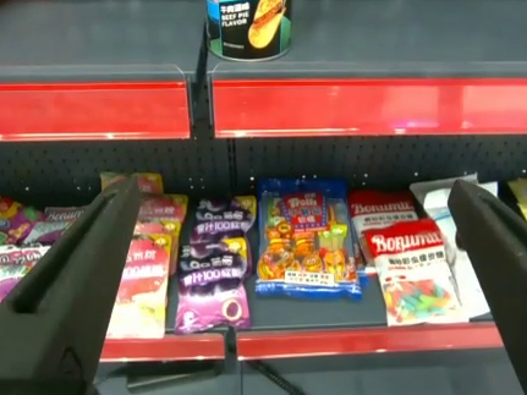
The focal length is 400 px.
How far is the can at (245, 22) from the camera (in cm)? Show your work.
True span ≈ 5.9 cm
Edges: (207, 22), (290, 22)
Span in pixels = 290 - 207 = 83 px
Depth = focal length · true span / span in pixels = 400 · 5.9 / 83 = 28.4 cm
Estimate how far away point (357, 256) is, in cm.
65.5
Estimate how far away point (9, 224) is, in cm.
71.0
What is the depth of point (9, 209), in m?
0.731
